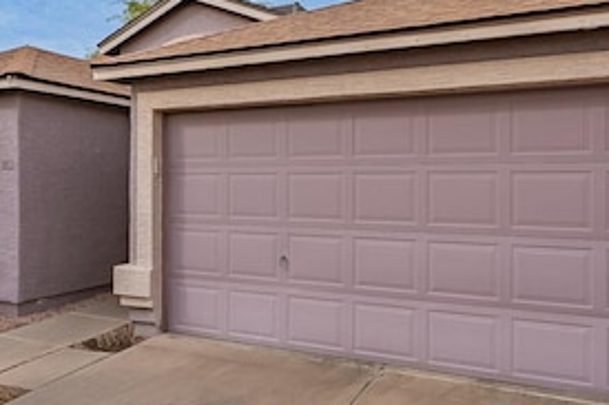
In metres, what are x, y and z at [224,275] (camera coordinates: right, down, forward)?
(-0.95, 0.81, 6.49)

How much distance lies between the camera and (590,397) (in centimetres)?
538

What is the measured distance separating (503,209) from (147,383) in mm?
3558

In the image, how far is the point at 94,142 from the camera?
8.80 m

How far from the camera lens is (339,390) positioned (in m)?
5.27

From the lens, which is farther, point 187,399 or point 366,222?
point 366,222

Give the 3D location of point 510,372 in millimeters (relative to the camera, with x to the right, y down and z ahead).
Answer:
(1733, 1478, 5583)

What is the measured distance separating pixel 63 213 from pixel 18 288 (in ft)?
4.22

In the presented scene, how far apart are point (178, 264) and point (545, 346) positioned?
12.3 ft

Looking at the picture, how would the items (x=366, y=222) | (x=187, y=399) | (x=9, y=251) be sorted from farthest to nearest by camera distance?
(x=9, y=251) → (x=366, y=222) → (x=187, y=399)

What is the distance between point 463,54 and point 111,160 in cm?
605

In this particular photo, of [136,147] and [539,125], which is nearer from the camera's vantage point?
[539,125]

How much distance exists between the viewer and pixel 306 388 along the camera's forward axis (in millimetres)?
5280

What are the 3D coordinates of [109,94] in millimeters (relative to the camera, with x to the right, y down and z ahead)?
(-3186, -1760, 8788)

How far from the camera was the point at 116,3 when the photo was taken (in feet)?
81.5

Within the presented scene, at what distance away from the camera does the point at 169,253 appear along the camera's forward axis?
669 cm

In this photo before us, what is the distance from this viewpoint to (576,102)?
17.4ft

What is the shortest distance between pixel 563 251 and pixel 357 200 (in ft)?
5.88

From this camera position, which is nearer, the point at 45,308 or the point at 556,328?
the point at 556,328

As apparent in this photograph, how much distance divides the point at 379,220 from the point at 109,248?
205 inches

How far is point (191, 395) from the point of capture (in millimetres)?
4978

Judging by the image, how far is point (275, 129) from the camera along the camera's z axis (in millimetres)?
6202

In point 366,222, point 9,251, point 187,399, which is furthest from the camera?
point 9,251
